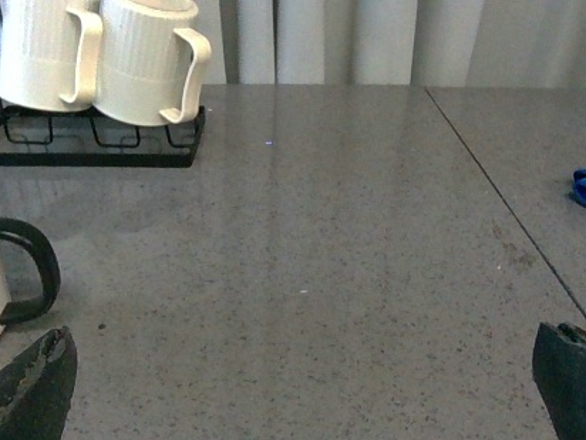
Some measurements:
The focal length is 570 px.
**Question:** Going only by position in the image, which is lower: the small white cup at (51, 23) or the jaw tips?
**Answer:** In the image, the jaw tips appear lower than the small white cup at (51, 23).

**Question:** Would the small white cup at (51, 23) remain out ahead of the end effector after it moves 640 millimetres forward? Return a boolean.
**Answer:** False

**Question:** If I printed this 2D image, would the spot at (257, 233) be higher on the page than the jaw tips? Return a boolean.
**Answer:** True.

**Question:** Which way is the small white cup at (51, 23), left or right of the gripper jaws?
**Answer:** The answer is left.

